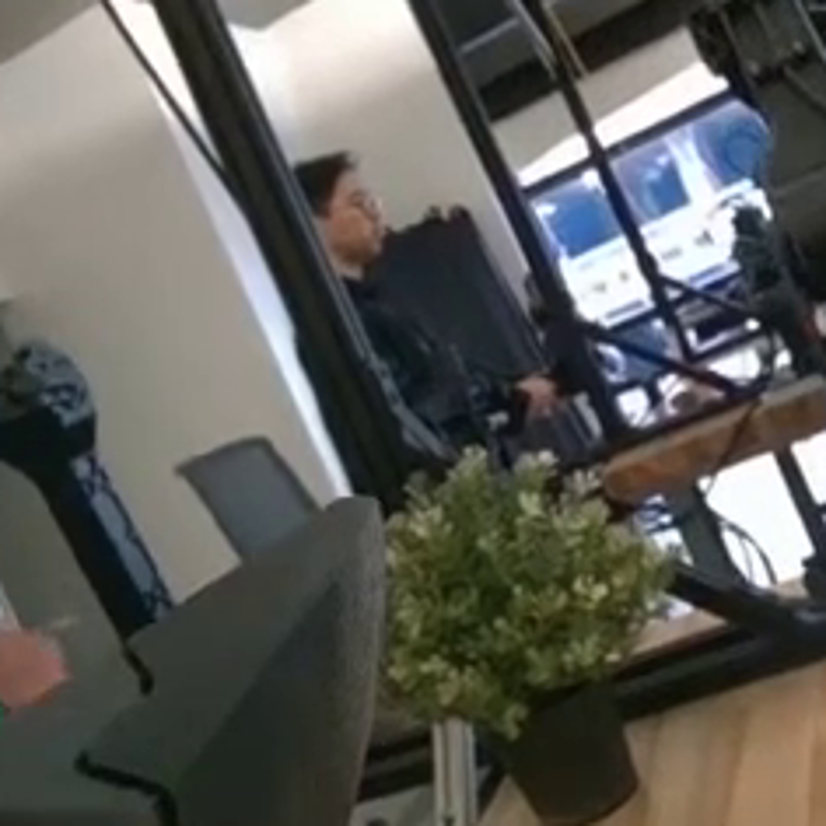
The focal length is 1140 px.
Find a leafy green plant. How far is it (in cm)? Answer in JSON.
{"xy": [530, 582], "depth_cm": 62.6}
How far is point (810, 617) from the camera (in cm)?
76.3
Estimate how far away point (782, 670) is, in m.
0.77
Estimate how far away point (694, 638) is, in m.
0.81
